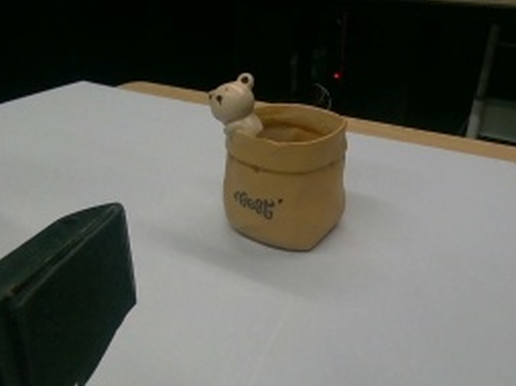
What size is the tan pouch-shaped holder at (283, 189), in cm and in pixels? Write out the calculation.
Real size ≈ 10.2 cm
Edges: (282, 248), (287, 104)
Size in the image = √((287 - 282)² + (248 - 104)²) = 144 px
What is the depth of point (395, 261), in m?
0.285
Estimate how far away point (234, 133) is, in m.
0.269
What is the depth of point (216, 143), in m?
0.456
